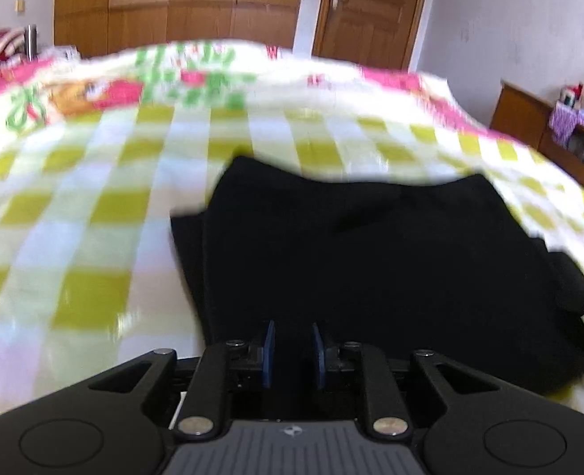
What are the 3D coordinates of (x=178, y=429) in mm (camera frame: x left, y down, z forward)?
(23, 39, 57)

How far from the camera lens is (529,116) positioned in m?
1.103

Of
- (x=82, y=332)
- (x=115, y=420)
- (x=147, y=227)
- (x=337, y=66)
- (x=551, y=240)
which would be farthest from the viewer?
(x=337, y=66)

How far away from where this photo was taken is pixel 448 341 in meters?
0.184

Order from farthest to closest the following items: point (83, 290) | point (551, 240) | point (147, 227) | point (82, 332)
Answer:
point (551, 240), point (147, 227), point (83, 290), point (82, 332)

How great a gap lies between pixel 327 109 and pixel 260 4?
5.912 ft

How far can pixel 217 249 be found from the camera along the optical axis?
0.708 feet

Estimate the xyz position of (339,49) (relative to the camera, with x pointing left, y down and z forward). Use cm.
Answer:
(-40.5, -161.7, 249.9)

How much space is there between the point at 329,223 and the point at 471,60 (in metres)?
2.512

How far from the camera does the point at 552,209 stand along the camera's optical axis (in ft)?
1.478

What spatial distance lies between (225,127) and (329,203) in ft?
0.825

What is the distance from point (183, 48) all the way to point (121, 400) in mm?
971

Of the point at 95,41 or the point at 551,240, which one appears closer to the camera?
the point at 551,240

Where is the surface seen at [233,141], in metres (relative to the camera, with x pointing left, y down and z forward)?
(0.076, -0.124, 0.414)

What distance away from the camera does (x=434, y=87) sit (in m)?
1.051

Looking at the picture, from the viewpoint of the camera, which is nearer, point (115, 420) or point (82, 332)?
point (115, 420)

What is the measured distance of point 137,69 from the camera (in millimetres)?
714

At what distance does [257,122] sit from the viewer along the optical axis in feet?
1.515

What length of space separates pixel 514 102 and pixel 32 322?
1703 mm

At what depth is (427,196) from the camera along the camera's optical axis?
30.5 centimetres

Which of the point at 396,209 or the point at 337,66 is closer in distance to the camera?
the point at 396,209

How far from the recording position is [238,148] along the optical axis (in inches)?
15.81

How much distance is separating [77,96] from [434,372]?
2.104ft
